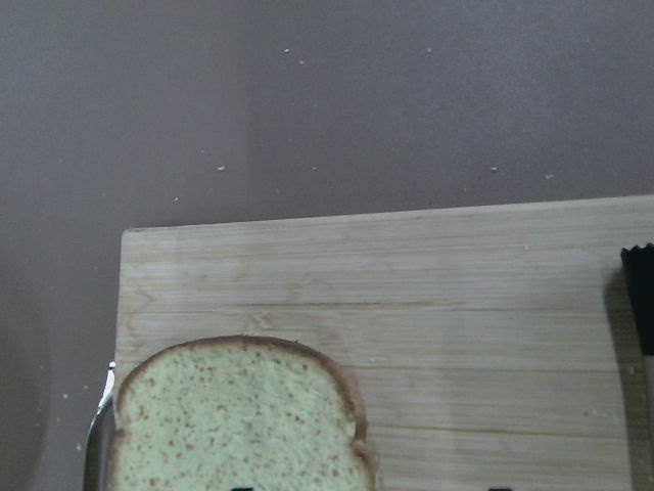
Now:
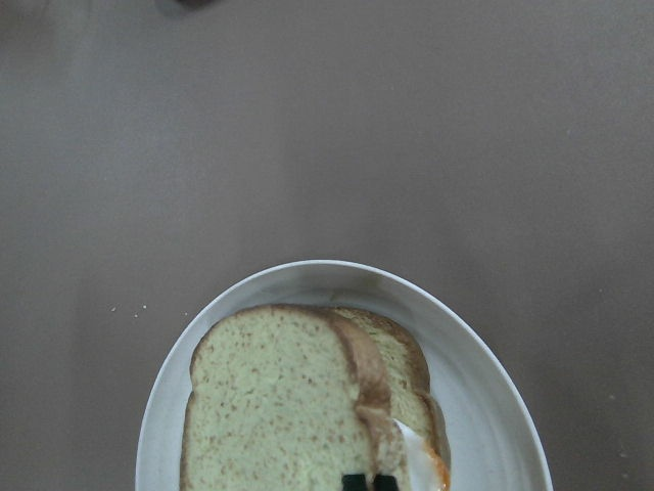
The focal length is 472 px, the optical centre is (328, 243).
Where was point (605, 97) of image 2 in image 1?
[84, 137]
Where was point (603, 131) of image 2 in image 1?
[78, 164]
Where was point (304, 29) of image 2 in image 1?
out of view
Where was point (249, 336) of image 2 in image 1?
moved
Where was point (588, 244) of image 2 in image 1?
[52, 251]
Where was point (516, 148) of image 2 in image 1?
[27, 170]
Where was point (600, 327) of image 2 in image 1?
[46, 314]
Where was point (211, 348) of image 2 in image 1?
moved
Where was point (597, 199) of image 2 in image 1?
[64, 217]
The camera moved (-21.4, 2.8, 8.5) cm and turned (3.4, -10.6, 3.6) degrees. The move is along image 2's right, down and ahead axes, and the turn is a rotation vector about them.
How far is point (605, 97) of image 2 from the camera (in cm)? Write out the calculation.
Match in image 1: (84, 137)
Lens distortion: small
Without the rotation = (84, 137) rotated by (-3.4, 10.6, -3.6) degrees = (183, 184)
Parallax in x = 183 - 605 = -422 px
Pixels from centre = 183 - 328 = -145 px
Depth = (focal length * move right - pixels from centre * move ahead) / parallax = (472 * (-21.4) - (-145) * 8.5) / (-422) = (-10100.8 - (-1232.5)) / (-422) = -8868.3 / (-422) = 21.0 cm
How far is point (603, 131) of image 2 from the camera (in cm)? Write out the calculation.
Match in image 1: (78, 164)
Lens distortion: small
Without the rotation = (78, 164) rotated by (-3.4, 10.6, -3.6) degrees = (179, 209)
Parallax in x = 179 - 603 = -424 px
Pixels from centre = 179 - 328 = -149 px
Depth = (focal length * move right - pixels from centre * move ahead) / parallax = (472 * (-21.4) - (-149) * 8.5) / (-424) = (-10100.8 - (-1266.5)) / (-424) = -8834.3 / (-424) = 20.8 cm
